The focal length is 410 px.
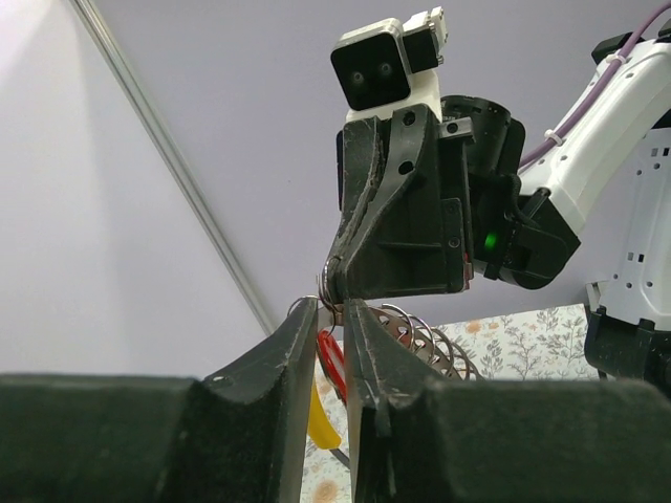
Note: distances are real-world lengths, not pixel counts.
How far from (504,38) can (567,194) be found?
426 mm

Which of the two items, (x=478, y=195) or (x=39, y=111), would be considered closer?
(x=478, y=195)

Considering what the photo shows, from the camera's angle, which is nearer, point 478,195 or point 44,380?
point 44,380

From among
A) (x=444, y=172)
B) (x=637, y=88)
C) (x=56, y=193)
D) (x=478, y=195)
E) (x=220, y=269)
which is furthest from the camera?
(x=220, y=269)

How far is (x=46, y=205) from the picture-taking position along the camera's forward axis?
2.283 feet

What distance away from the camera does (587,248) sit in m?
0.72

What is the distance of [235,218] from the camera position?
0.97 m

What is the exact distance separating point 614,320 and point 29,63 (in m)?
0.99

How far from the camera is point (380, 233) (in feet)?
0.58

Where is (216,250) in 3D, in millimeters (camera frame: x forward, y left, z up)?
(1002, 298, 15)

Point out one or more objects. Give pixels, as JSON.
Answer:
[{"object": "yellow plastic tag", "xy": [319, 419]}, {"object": "red oblong plastic tag", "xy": [333, 362]}]

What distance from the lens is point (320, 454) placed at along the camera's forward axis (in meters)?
0.65

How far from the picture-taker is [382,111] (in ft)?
0.79

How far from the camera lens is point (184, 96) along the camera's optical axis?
871 mm

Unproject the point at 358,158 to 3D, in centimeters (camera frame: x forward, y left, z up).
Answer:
(21.4, -1.1, 5.2)

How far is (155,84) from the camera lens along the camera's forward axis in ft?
2.88

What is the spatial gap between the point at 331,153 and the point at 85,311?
0.54 metres

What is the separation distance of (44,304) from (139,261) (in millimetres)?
192
